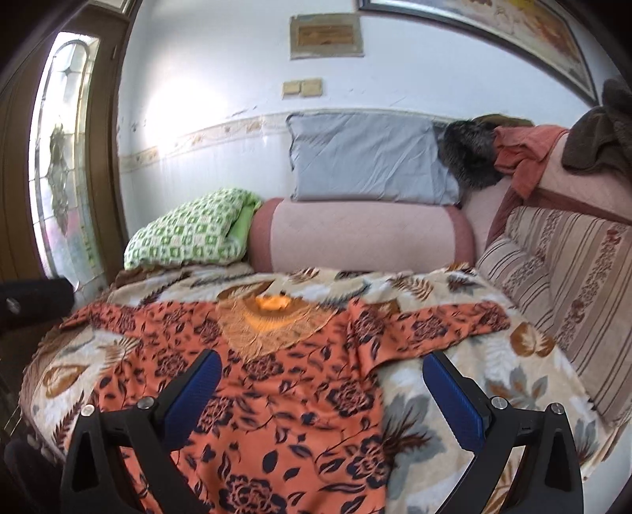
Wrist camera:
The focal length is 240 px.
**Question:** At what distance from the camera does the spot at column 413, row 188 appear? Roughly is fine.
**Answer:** 82cm, roughly.

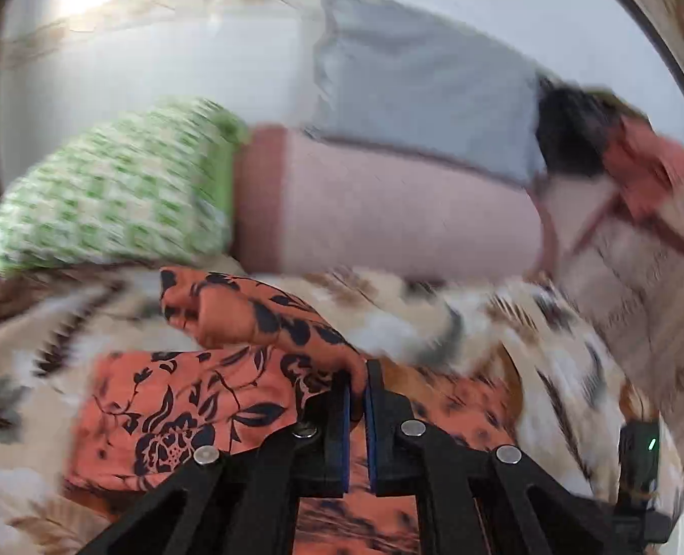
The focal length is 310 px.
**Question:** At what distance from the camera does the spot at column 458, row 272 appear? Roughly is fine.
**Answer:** 63cm, roughly.

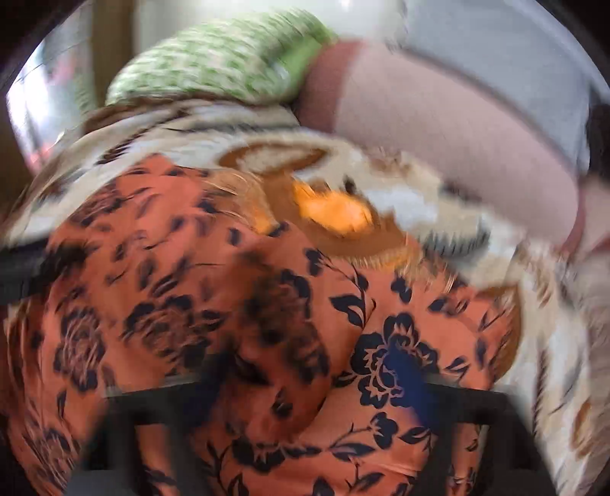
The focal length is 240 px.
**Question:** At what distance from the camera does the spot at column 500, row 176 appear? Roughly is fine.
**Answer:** 32cm, roughly.

